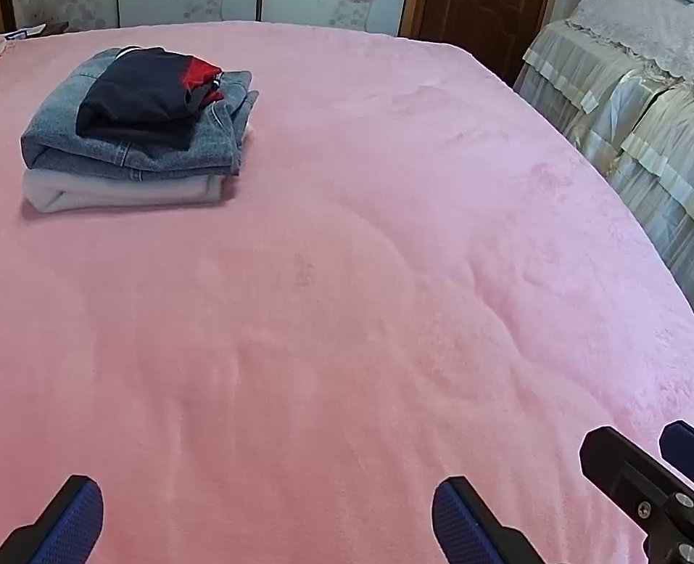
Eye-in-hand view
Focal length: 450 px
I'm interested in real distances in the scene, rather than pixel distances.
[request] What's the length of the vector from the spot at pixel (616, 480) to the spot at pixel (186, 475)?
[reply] 11.1 inches
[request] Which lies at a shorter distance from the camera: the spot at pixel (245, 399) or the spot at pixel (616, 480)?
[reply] the spot at pixel (616, 480)
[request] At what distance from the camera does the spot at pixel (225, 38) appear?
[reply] 47.0 inches
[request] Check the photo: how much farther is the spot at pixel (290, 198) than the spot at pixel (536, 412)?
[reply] 6.8 inches
